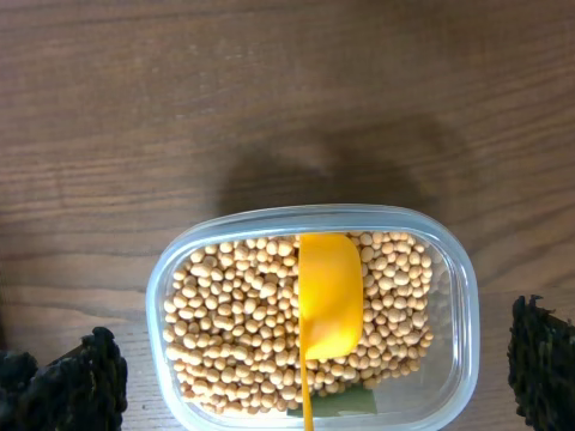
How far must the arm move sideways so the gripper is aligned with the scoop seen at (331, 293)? 14 mm right
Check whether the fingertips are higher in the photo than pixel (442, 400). yes
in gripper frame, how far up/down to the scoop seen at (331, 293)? 47 mm down
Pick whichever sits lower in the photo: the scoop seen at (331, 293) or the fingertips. the fingertips
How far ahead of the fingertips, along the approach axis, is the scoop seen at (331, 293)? 89 mm
